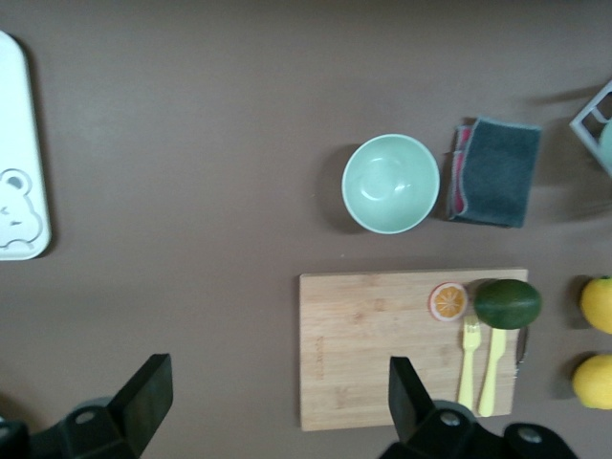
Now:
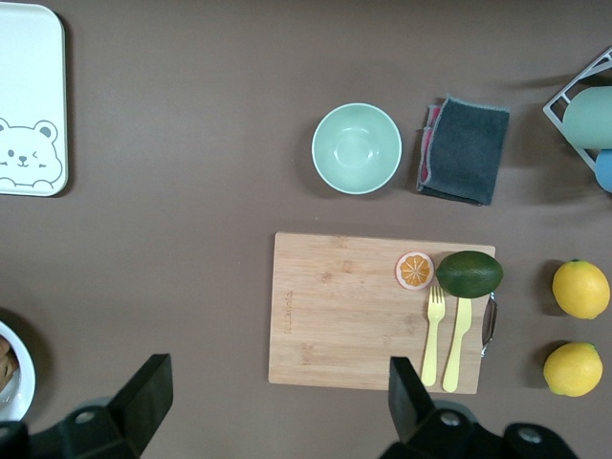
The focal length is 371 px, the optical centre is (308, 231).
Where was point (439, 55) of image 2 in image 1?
[466, 71]
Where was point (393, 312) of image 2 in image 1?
[428, 345]
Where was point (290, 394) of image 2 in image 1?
[324, 438]
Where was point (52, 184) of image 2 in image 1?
[30, 243]
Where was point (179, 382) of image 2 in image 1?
[203, 442]
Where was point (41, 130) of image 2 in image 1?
[9, 181]
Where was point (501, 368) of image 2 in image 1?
[532, 385]
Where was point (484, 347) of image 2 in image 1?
[517, 369]
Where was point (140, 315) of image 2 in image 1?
hidden
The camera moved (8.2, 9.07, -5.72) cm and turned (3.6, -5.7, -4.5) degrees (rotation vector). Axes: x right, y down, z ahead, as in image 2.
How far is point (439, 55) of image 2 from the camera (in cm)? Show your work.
Match in image 1: (466, 71)
Lens distortion: small
With the camera's turn undone = (466, 71) rotated by (-3.6, 5.7, 4.5) degrees = (519, 105)
Shift in x = 519 - 439 = 80 px
Pixels from centre = 519 - 308 = 211 px
Depth = (focal length · move right - pixels from centre · move ahead) / shift = (371 · 8.2 - 211 · (-5.72)) / 80 = (3042.2 - (-1206.92)) / 80 = 4249.12 / 80 = 53.1 cm
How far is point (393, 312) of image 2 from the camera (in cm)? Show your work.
Match in image 1: (428, 345)
Lens distortion: small
With the camera's turn undone = (428, 345) rotated by (-3.6, 5.7, 4.5) degrees = (463, 387)
Shift in y = 387 - 312 = 75 px
Pixels from centre = 387 - 231 = 156 px
Depth = (focal length · move down - pixels from centre · move ahead) / shift = (371 · 9.07 - 156 · (-5.72)) / 75 = (3364.97 - (-892.32)) / 75 = 4257.29 / 75 = 56.8 cm
